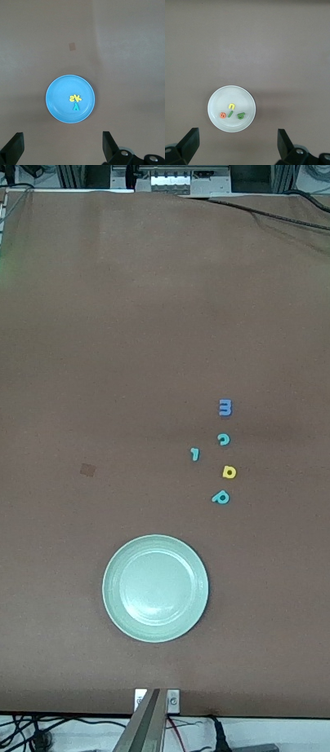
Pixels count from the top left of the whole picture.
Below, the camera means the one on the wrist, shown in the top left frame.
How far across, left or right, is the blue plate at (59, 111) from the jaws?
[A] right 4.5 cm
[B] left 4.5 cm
B

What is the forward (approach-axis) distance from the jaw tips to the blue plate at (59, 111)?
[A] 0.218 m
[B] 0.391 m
B

